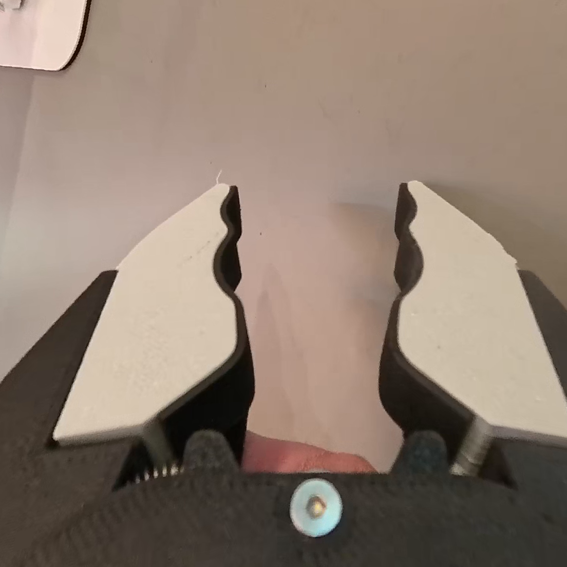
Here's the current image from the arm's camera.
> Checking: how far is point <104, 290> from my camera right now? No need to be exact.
9 cm
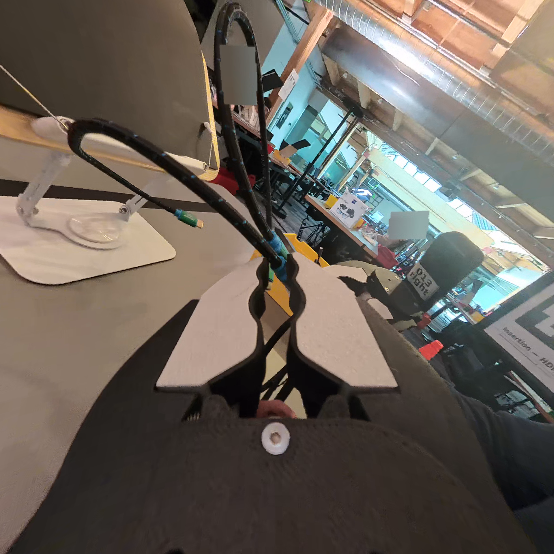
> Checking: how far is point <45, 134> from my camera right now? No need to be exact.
20 cm
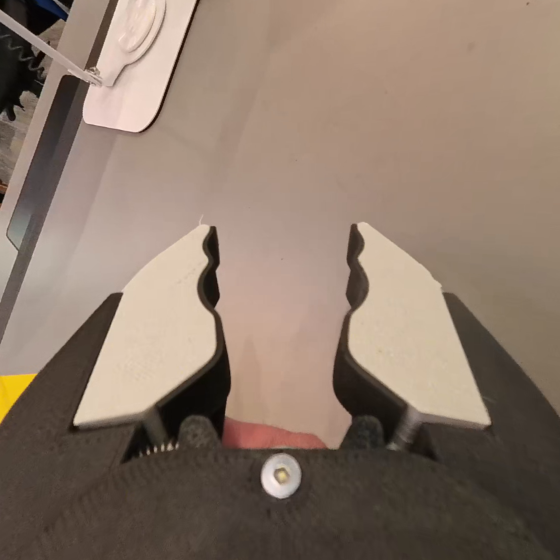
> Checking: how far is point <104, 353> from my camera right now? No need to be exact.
8 cm
